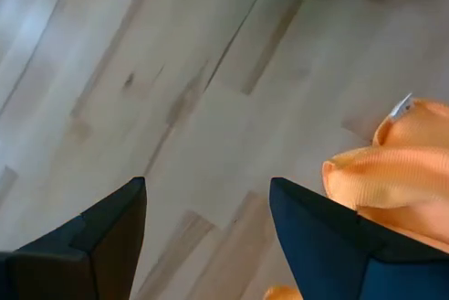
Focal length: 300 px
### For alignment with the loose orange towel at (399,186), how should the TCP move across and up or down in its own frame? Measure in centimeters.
Move the gripper 15.3 cm to the right and 5.4 cm down.

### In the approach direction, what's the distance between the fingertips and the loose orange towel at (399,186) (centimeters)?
9.9 cm.

